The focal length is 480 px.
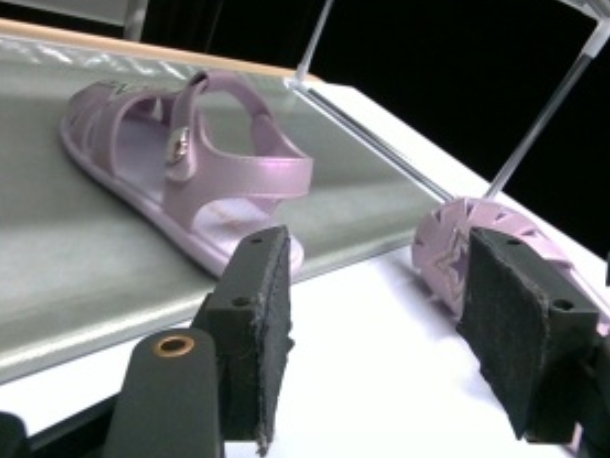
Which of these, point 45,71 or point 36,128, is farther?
point 45,71

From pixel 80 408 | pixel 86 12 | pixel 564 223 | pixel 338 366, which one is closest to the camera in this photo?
pixel 80 408

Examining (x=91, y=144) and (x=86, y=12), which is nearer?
(x=91, y=144)

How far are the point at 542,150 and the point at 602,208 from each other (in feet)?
0.66

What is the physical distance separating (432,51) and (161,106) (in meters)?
1.21

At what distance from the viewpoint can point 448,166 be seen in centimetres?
53.5

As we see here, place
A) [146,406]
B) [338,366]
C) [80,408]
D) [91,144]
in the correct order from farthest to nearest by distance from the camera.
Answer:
[91,144]
[338,366]
[80,408]
[146,406]

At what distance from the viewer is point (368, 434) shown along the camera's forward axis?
19.7 cm

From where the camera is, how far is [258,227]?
248mm

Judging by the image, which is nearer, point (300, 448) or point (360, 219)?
point (300, 448)

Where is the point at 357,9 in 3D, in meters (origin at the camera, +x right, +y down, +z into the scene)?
(0.171, -0.698, 1.518)

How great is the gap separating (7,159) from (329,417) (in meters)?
0.20

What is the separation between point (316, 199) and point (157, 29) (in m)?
1.86

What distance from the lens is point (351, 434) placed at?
19.4 cm

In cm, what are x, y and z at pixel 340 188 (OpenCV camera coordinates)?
(2.8, -3.2, 37.4)

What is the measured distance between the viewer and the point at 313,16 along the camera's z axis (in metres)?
1.64

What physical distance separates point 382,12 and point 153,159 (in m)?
1.37

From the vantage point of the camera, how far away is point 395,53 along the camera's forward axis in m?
1.43

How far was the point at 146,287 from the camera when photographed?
8.40 inches

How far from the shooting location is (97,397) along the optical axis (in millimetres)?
169

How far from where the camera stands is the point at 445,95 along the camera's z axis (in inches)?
51.76

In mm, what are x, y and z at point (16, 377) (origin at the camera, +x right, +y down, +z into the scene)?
(-95, 49, 163)

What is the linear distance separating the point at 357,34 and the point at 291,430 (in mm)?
1524
